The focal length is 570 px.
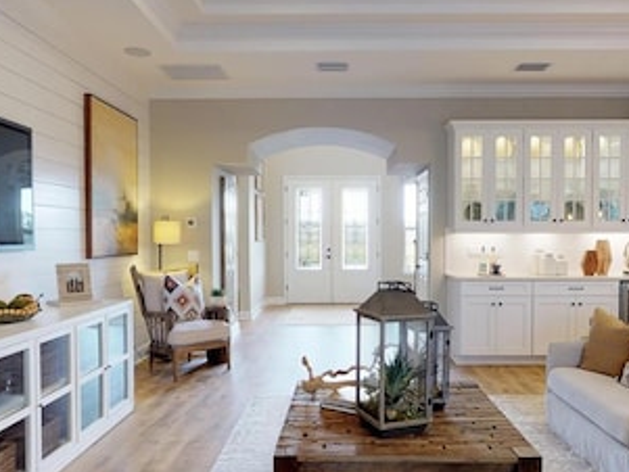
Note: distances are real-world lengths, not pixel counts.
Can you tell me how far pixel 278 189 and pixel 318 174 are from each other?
80cm

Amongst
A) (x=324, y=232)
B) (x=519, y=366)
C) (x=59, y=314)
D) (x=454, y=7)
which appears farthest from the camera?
(x=324, y=232)

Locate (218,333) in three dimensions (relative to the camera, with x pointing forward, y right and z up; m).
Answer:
(5.35, -0.88, -0.91)

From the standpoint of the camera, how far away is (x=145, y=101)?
6.15 m

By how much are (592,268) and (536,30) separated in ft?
8.20

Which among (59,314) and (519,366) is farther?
(519,366)

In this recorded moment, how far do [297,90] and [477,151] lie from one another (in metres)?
1.96

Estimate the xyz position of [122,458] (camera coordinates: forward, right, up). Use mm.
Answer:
(3347, -1112, -1296)

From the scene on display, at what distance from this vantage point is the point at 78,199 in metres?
4.68

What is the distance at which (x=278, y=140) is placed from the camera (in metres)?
6.43

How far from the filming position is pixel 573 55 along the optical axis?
4.87m

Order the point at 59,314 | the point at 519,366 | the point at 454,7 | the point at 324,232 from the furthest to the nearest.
the point at 324,232
the point at 519,366
the point at 454,7
the point at 59,314

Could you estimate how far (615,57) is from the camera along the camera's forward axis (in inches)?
192

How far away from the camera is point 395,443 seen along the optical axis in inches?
91.5

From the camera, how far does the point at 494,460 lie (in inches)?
84.8

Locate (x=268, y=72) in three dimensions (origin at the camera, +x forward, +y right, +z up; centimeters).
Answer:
(546, -42, 154)

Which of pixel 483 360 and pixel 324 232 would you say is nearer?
pixel 483 360

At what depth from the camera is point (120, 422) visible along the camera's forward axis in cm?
394

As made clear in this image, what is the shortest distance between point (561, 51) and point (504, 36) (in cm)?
52

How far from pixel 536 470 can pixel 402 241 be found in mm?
8028

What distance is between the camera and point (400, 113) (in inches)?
237

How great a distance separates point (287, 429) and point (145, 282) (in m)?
3.18

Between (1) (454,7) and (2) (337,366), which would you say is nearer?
(1) (454,7)
